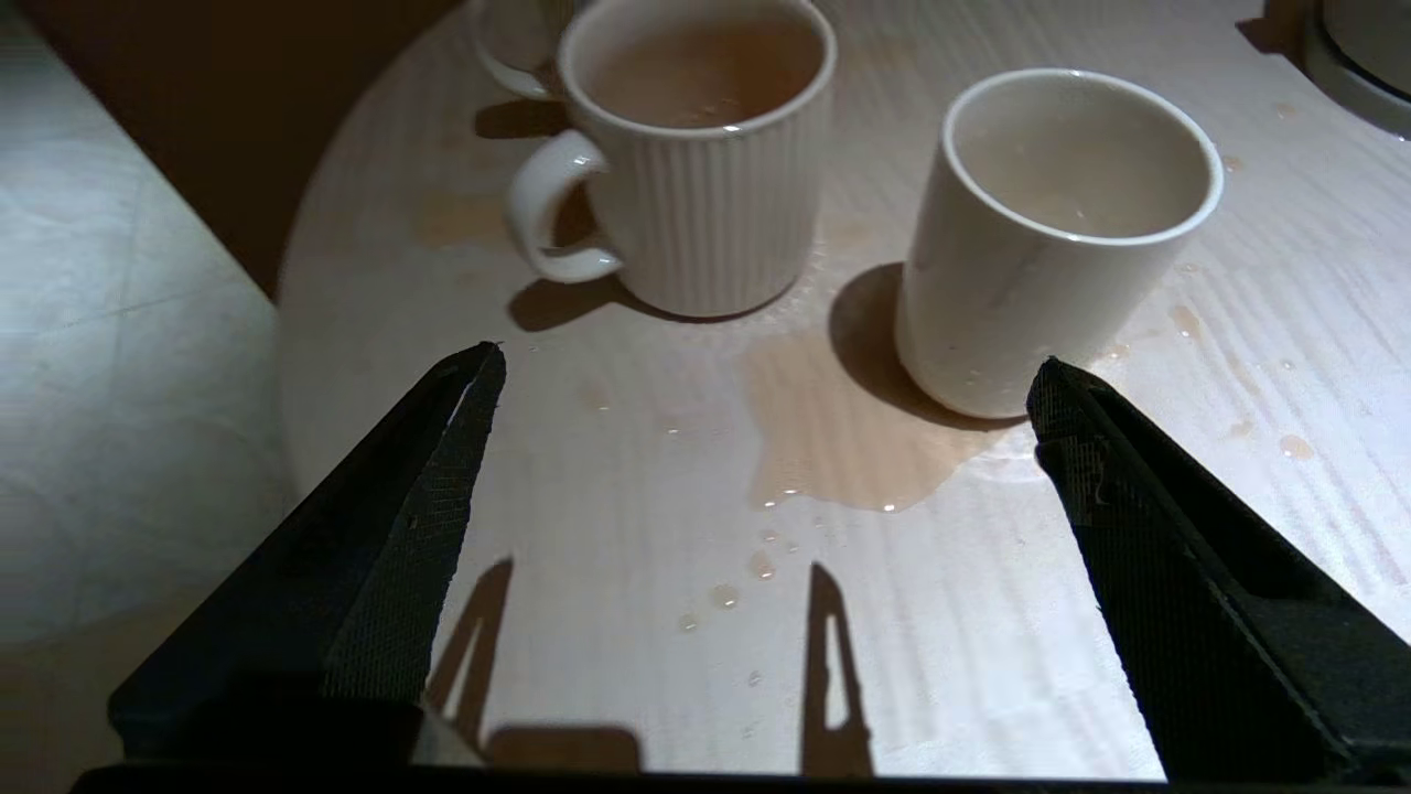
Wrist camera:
Input: How far from the camera would you say the smooth handleless cup is? Tell me briefly.
Output: Estimated at 7.7 inches.
Input: width of the smooth handleless cup? Answer in a sentence.
Output: I'd say 3.1 inches.
